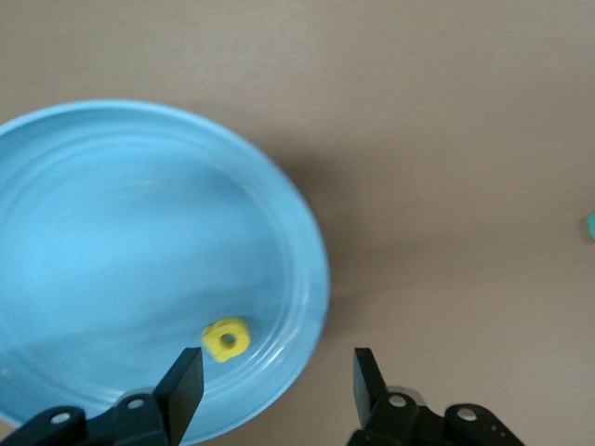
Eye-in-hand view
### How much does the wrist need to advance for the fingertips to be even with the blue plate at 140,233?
3.4 cm

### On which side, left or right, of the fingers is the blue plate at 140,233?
left

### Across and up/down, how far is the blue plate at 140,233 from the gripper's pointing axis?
left by 7.6 cm, then up by 5.6 cm

